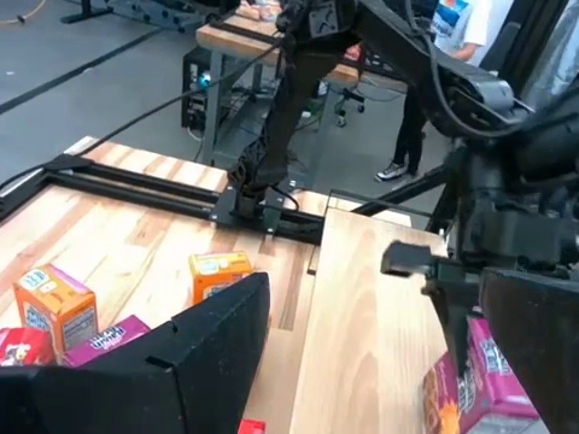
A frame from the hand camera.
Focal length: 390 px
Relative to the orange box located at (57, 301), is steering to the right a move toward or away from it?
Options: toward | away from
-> away from
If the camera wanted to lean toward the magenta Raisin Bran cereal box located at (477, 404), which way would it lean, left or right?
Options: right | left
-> right
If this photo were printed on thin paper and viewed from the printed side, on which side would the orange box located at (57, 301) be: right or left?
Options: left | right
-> left
